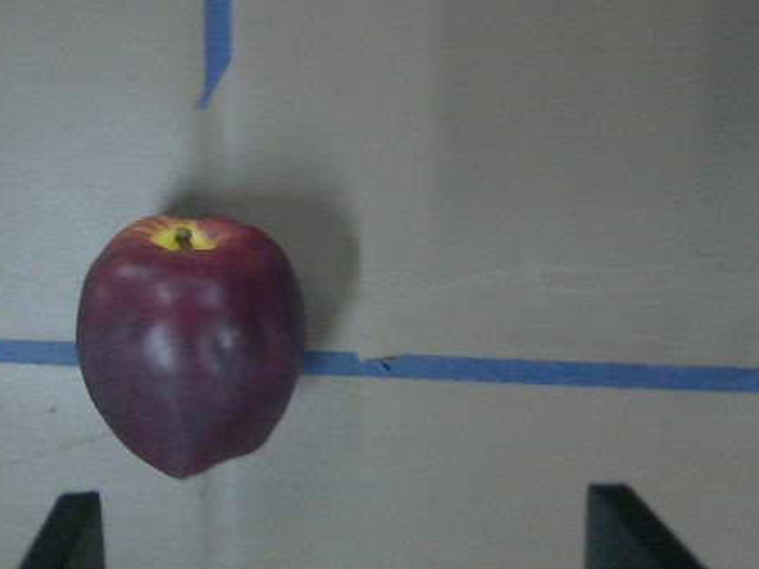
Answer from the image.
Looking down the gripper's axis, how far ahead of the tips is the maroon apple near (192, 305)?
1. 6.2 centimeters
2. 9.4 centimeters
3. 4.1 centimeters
2
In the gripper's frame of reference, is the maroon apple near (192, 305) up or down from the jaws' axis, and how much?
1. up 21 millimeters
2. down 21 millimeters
1
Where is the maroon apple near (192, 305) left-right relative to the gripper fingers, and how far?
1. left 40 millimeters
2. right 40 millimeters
1
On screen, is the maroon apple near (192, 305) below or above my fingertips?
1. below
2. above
2
